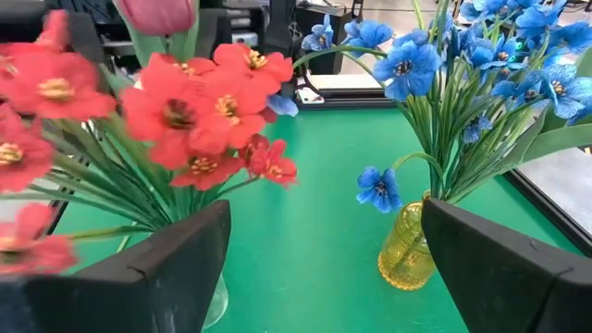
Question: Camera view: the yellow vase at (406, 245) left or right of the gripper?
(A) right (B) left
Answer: (A)

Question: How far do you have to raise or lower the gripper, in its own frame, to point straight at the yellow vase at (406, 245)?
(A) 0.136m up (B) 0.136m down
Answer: (B)

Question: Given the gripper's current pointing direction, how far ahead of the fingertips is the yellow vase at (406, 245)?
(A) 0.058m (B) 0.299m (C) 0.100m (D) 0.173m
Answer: (D)

